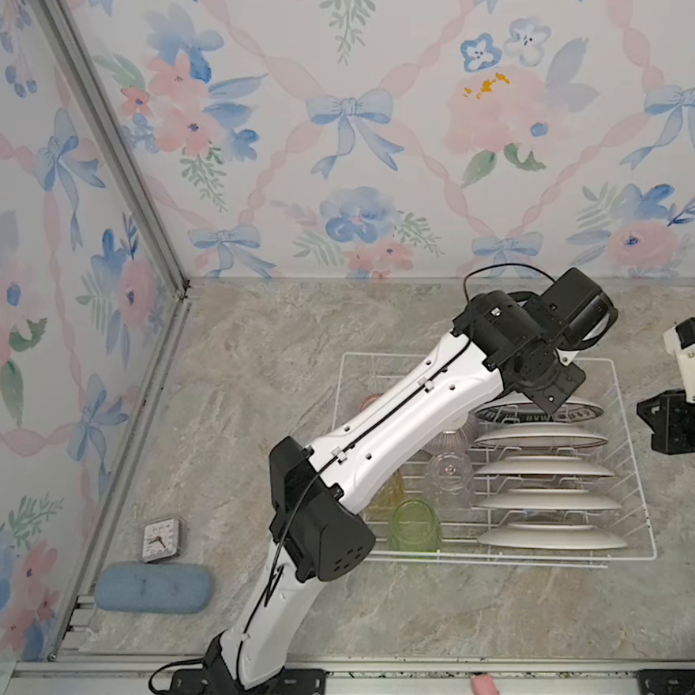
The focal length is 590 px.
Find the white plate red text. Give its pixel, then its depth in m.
(527, 465), 0.845 m
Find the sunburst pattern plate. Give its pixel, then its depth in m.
(542, 439), 0.940 m
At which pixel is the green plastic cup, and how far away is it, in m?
(414, 522), 0.798 m
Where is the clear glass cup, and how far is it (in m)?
(451, 476), 0.840 m
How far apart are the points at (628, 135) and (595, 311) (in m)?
0.564
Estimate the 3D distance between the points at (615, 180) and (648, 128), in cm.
10.7
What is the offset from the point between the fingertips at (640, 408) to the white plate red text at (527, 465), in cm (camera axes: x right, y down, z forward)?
-12.3, 9.3, 10.6
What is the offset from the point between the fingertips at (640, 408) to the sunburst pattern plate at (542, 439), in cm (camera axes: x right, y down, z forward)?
-8.4, 7.1, 20.0
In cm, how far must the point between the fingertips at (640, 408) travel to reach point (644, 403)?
1.6
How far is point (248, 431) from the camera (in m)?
1.007
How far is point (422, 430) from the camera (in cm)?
51.2
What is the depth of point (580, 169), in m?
1.066
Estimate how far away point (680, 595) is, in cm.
84.3
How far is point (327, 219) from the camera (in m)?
1.145
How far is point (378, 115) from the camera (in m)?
0.989
